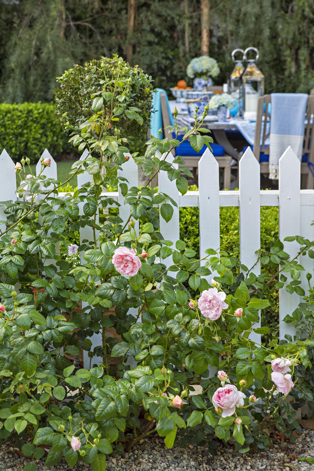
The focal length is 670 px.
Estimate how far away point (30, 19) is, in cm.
694.8
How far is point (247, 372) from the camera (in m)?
2.661
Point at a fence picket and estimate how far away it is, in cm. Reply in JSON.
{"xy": [88, 237], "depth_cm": 292.5}
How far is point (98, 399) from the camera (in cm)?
258.4
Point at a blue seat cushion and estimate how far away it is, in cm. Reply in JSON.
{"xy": [267, 157], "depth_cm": 489.0}
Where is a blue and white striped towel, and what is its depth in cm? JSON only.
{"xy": [286, 127], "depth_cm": 469.6}
